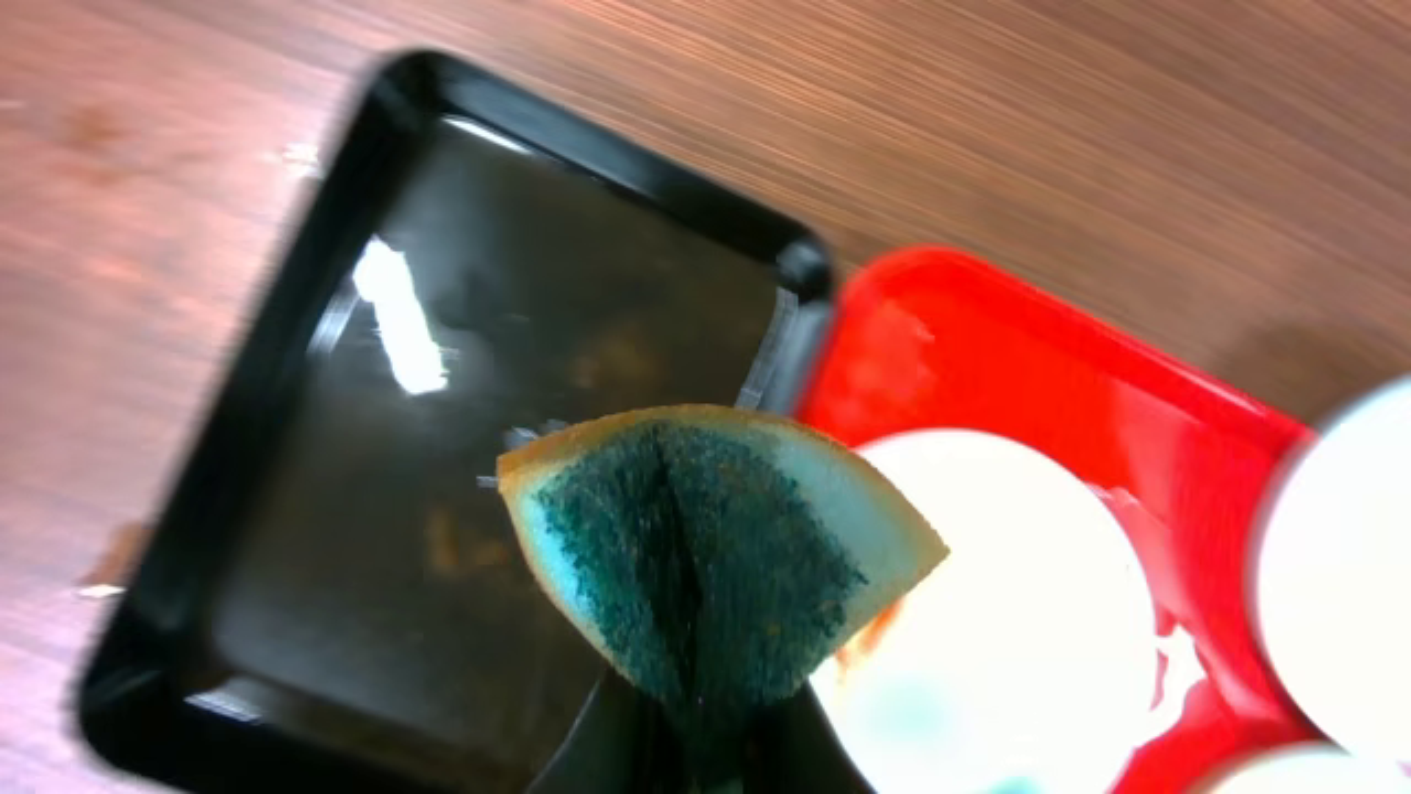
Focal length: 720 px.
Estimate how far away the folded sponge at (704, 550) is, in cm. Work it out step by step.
Physical span ≈ 3.2 cm
Opposite edges: (589, 641), (839, 446)
Apparent span = √((839 − 589)² + (641 − 446)²) = 317 px
Distance from the camera = focal length × physical span / apparent span = 720 × 3.2 / 317 = 7.3 cm
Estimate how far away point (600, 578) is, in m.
0.07
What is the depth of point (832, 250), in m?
0.31
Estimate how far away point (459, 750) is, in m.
0.29
